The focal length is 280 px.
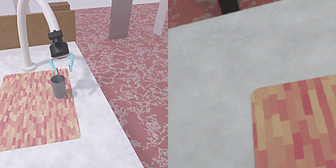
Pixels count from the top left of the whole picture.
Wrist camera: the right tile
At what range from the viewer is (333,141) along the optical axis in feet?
1.101

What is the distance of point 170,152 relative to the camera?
376 millimetres

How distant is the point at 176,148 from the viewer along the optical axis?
0.377 metres

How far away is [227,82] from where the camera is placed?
1.460 feet

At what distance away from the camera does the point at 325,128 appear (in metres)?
0.350

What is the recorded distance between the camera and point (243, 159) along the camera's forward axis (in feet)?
1.134

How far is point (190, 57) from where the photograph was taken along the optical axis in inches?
20.04

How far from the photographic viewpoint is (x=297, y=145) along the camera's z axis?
341mm

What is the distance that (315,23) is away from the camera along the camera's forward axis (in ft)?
1.644
